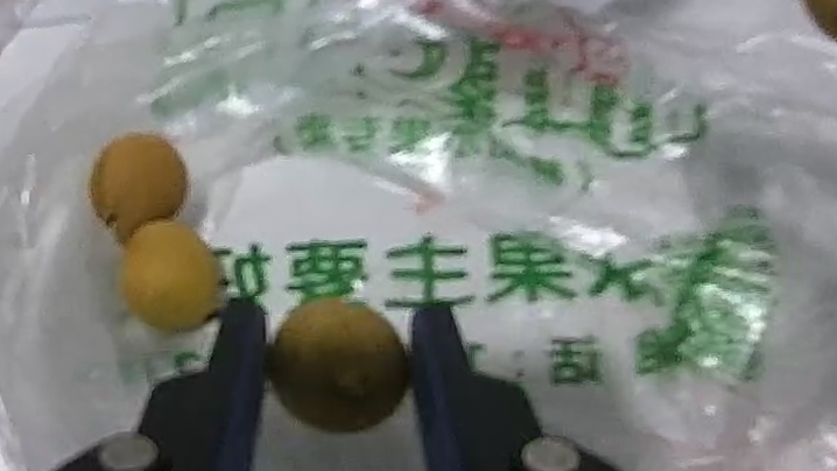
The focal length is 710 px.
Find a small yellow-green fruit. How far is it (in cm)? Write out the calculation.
Position in the image: (166, 278)
Edges: (170, 220), (170, 331)
Apparent size = 331 - 220 = 111 px
Real size ≈ 2.6 cm
Depth = focal length * real size / apparent size = 710 * 2.6 / 111 = 16.6 cm
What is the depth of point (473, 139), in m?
0.201
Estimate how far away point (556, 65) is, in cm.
20.5
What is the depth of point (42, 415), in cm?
11.8
